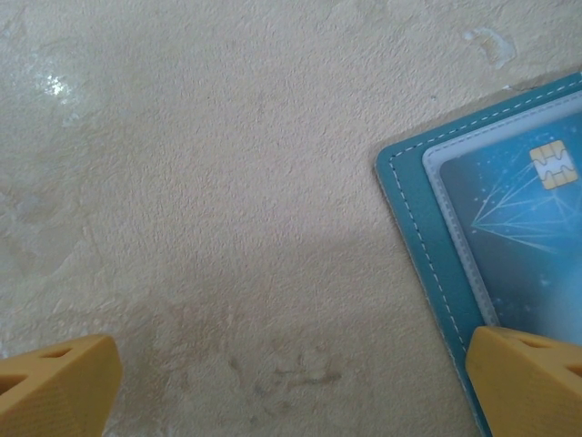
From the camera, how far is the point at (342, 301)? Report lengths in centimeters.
It's about 9.9 cm away.
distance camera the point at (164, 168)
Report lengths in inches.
Roughly 4.1 in from the viewpoint.
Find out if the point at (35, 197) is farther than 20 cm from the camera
nope
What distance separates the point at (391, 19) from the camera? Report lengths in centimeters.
Close to 10.3 cm.
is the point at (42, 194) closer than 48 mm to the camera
nope
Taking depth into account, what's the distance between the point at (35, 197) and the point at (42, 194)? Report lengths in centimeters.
It comes to 0.2 cm.
